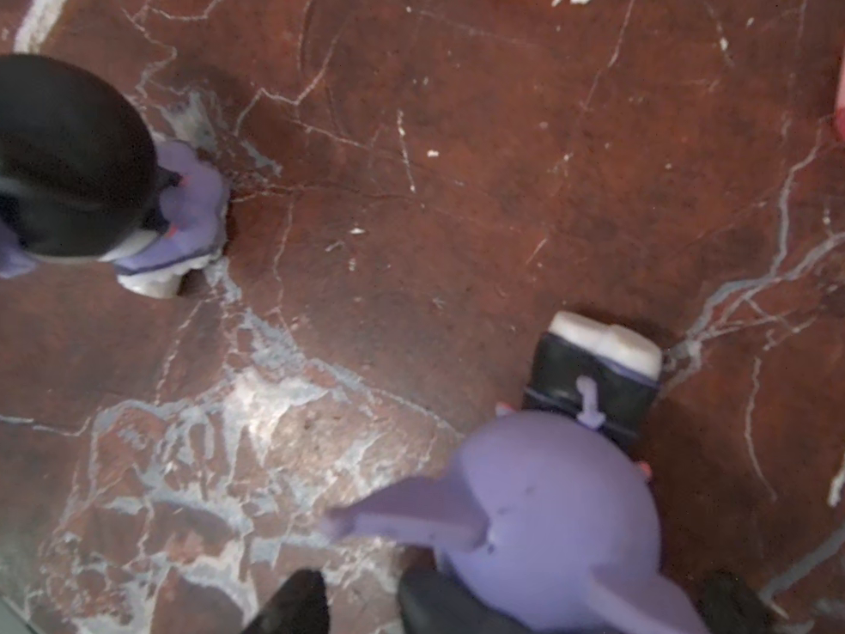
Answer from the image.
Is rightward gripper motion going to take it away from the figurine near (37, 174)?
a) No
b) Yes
b) Yes
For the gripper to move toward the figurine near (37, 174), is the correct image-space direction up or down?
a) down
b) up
b) up
